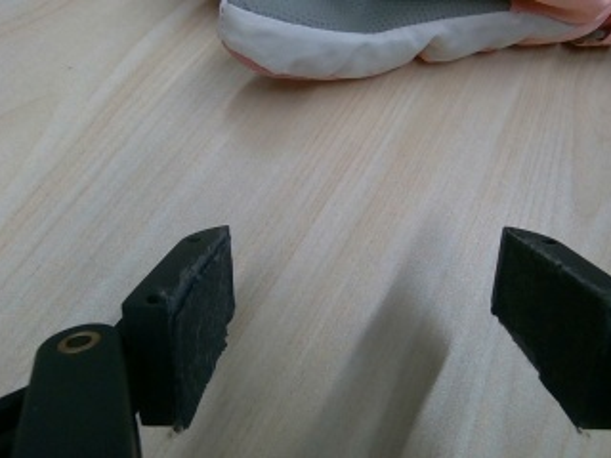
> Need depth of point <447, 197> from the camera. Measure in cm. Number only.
13.5
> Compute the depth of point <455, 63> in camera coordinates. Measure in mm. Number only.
158
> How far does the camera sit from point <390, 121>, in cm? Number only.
14.4
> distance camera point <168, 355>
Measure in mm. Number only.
63
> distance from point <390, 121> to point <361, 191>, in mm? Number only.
31
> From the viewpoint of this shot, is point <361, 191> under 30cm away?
Yes
